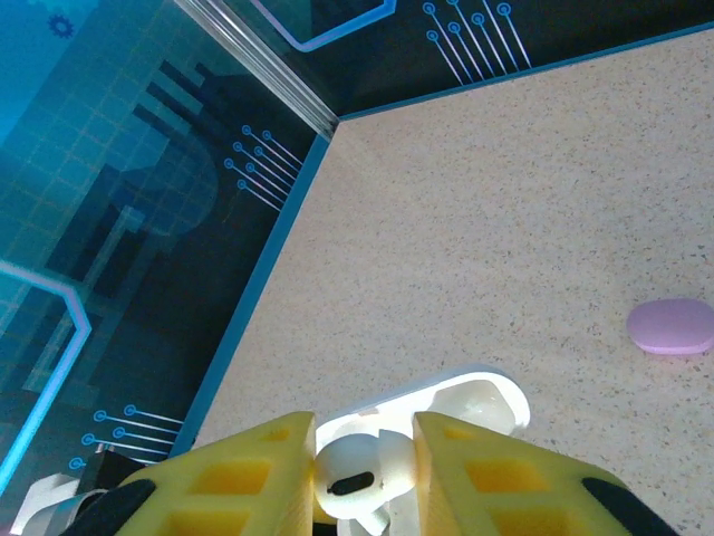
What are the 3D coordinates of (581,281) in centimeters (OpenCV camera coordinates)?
(21.4, 0.9, 41.7)

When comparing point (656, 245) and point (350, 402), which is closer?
point (656, 245)

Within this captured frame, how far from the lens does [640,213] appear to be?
0.41 m

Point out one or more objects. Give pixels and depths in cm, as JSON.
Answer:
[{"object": "purple pebble-like case", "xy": [671, 326], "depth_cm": 33.2}, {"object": "open case", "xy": [474, 404], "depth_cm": 11.0}]

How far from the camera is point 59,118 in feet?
2.00

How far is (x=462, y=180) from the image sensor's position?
1.896 feet

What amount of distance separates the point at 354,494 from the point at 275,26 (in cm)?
80.7

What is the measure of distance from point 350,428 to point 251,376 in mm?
598

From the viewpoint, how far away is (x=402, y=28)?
2.086 feet

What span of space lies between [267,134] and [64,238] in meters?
0.39

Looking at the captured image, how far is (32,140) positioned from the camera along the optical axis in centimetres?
59.0

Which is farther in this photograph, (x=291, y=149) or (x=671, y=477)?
(x=291, y=149)

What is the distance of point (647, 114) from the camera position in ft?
1.48

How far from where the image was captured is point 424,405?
0.365ft

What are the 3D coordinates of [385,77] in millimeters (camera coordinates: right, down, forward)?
(46, -333, 744)

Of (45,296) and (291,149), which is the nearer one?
(45,296)

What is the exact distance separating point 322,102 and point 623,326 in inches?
27.60

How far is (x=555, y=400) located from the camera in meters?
0.39
